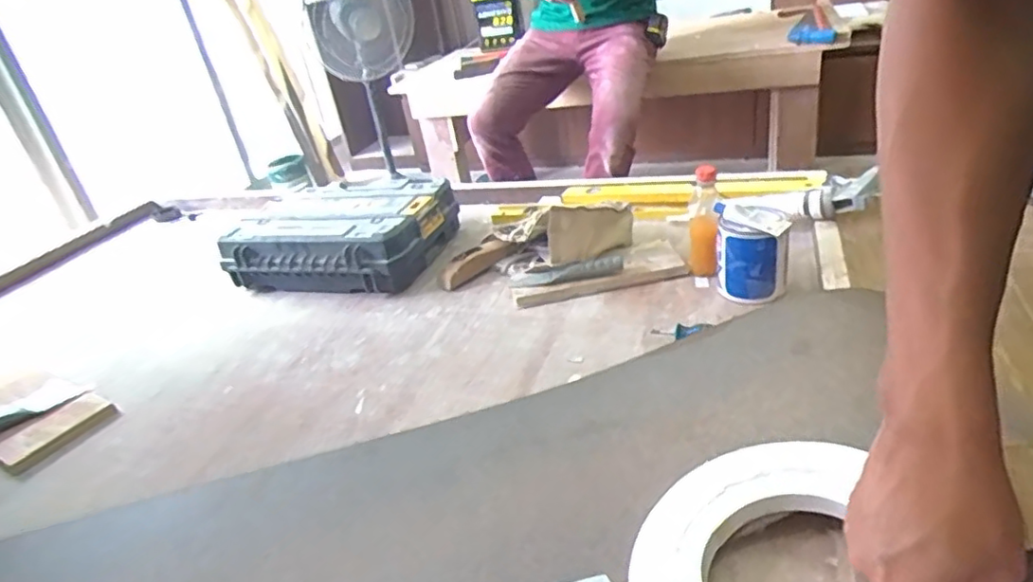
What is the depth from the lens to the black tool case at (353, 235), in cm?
121.8
